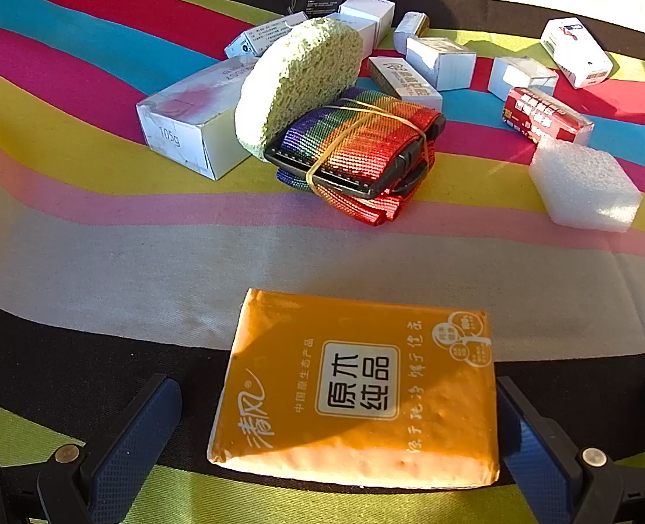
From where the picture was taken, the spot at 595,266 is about 14 centimetres away.
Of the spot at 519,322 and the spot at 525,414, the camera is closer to the spot at 525,414.
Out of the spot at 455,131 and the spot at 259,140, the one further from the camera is the spot at 455,131.
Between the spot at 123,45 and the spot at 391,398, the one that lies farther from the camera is the spot at 123,45.
